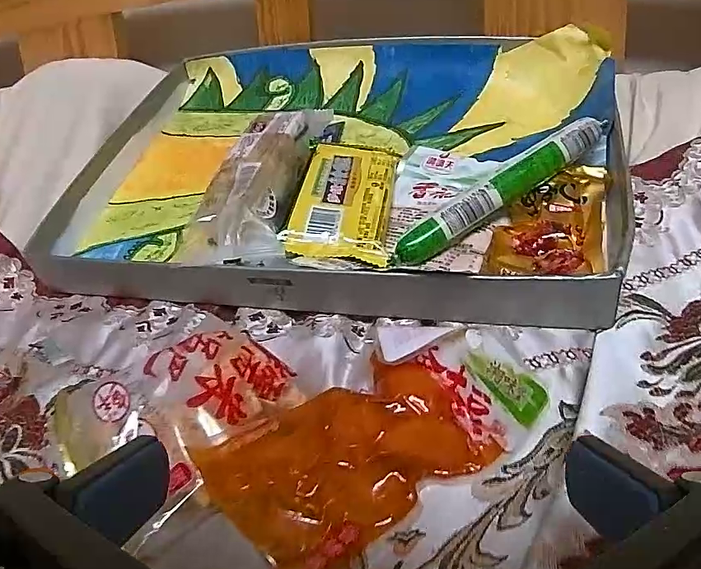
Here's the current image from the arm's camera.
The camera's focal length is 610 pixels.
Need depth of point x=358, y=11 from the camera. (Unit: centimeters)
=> 47.7
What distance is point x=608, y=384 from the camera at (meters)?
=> 0.220
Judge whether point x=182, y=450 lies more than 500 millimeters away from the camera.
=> no
